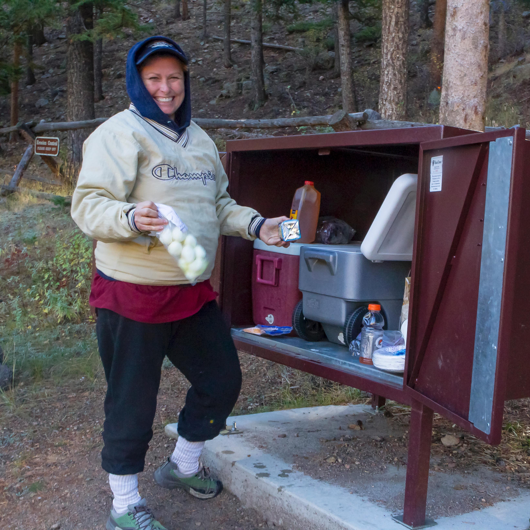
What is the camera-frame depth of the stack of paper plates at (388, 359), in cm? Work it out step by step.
Edges: (372, 358), (404, 358)
Physical span across the view: about 14.4 cm
Span in pixels = 404 - 372 = 32 px
Focal length: about 650 px
Depth = focal length * physical span / span in pixels = 650 * 14.4 / 32 = 292.5 cm
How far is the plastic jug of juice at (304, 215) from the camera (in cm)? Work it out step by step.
Edges: (309, 181), (299, 242)
Physical span across the view: about 37.1 cm
Span in pixels = sqrt((309 - 299)^2 + (242 - 181)^2) = 62 px
Depth = focal length * physical span / span in pixels = 650 * 37.1 / 62 = 389.0 cm
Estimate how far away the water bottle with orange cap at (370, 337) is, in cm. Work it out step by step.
Edges: (375, 303), (368, 364)
Physical span across the view: about 29.2 cm
Span in pixels = sqrt((375 - 368)^2 + (364 - 303)^2) = 61 px
Depth = focal length * physical span / span in pixels = 650 * 29.2 / 61 = 311.1 cm
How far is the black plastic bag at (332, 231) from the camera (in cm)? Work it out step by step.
Edges: (316, 231), (355, 231)
Physical span across the view: about 23.8 cm
Span in pixels = 355 - 316 = 39 px
Depth = focal length * physical span / span in pixels = 650 * 23.8 / 39 = 396.7 cm
